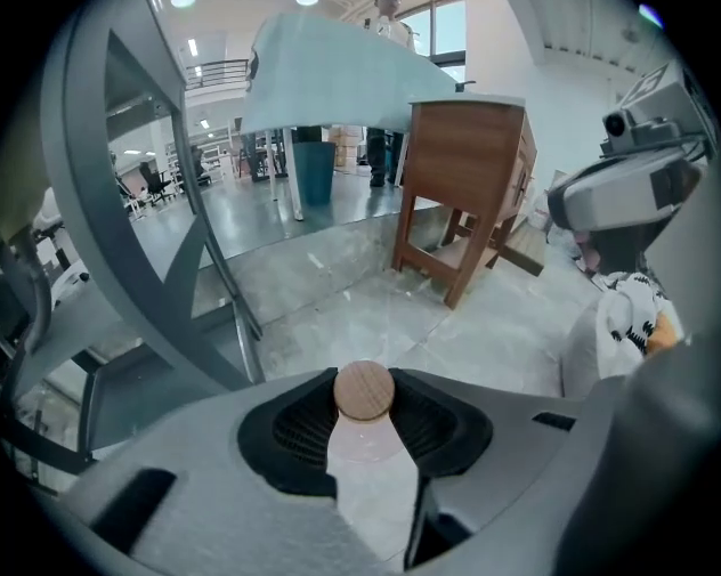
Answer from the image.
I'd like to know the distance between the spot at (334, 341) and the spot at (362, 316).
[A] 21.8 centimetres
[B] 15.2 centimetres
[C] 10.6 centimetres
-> [B]
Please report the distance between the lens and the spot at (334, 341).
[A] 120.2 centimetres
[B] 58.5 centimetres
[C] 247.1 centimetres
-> [B]
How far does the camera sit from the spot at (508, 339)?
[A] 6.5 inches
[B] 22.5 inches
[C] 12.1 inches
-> [B]
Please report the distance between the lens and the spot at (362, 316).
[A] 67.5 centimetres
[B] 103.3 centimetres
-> [A]
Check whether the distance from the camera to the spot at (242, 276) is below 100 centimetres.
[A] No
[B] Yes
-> [B]
